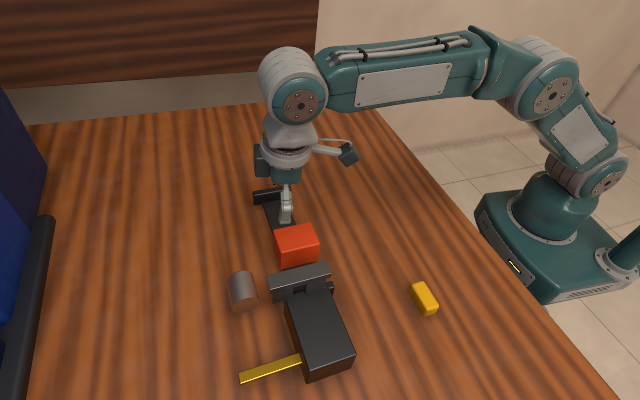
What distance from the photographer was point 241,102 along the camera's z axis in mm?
1732

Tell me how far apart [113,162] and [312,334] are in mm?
664

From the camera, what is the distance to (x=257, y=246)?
2.431 ft

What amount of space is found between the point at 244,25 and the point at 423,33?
39.80 inches

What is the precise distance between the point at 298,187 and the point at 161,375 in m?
0.487

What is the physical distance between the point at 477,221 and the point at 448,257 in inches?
9.05

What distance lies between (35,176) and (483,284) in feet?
3.175

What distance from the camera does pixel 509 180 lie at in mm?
2328

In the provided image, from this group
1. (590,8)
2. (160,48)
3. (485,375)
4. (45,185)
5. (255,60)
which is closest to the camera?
(485,375)

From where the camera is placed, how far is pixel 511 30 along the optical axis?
6.593 ft

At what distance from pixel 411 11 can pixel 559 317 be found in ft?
5.267

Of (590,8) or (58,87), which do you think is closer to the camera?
(58,87)

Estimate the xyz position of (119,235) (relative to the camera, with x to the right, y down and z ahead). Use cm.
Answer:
(-41.1, 7.3, 72.6)

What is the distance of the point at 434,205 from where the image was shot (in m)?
0.882

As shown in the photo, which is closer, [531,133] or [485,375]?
[485,375]

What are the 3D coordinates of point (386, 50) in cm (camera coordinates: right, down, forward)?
(7.7, -17.2, 40.8)

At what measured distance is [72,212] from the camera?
2.477ft

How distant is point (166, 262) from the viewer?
2.272 ft

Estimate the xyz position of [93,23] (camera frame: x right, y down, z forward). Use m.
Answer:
(-0.698, -0.544, 1.091)

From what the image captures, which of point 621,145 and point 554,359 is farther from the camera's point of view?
point 621,145

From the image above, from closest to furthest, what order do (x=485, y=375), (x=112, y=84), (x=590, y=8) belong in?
(x=485, y=375)
(x=112, y=84)
(x=590, y=8)

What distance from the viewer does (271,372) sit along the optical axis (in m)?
0.544

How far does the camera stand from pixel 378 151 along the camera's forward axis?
101.6cm
